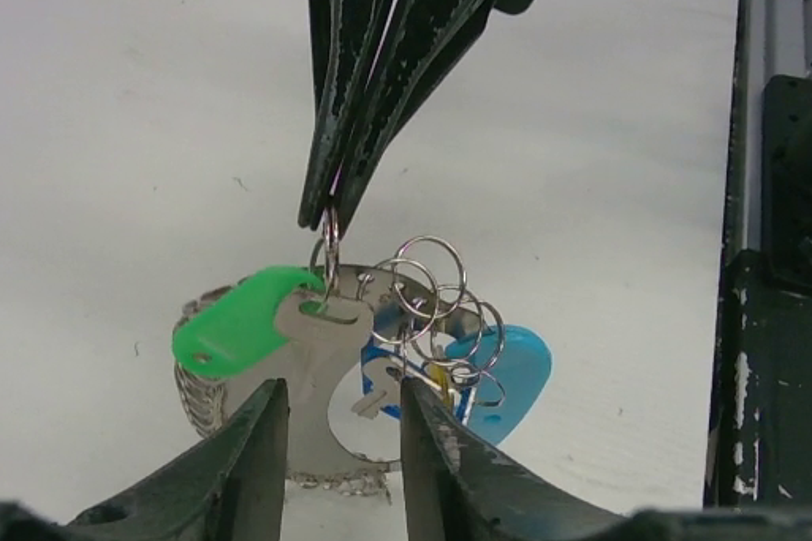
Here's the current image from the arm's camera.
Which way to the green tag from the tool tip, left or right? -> left
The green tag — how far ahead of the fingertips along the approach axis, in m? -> 0.018
